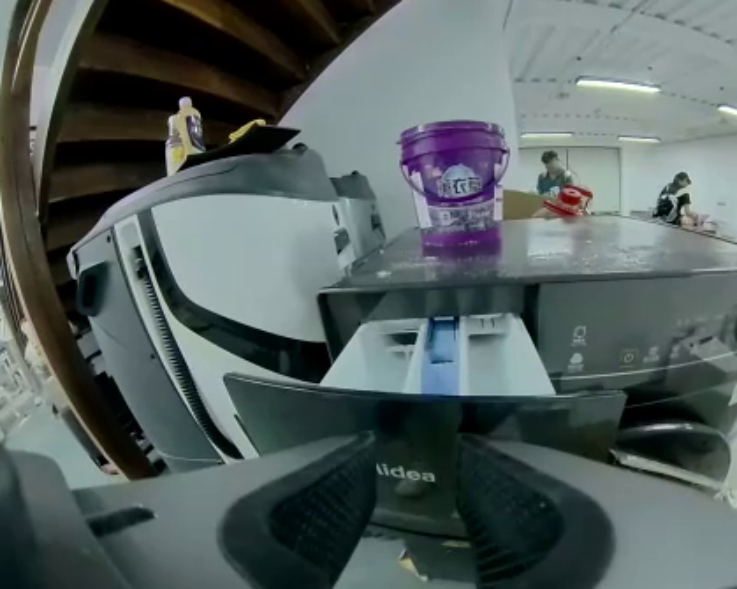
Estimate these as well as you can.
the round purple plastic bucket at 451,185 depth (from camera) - 34 centimeters
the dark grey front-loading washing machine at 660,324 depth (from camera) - 14 centimeters
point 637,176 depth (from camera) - 330 centimeters
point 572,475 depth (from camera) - 5 centimeters
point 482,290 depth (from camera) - 20 centimeters
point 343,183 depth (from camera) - 122 centimeters
